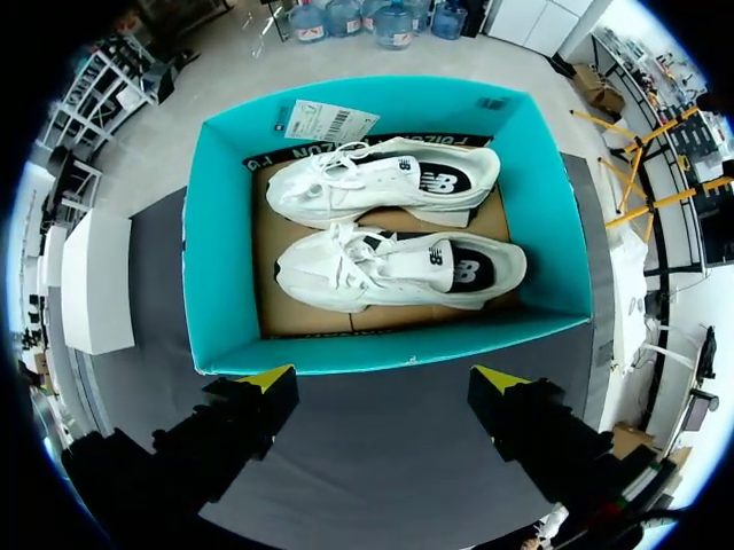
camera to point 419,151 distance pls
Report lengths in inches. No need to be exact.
10in, roughly.
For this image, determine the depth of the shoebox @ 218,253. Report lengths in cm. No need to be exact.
Around 23cm.
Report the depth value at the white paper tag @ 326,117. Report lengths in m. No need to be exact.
Its depth is about 0.24m.
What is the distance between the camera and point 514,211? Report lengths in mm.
304mm or so.
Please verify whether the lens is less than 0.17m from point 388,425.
No.
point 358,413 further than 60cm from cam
No.
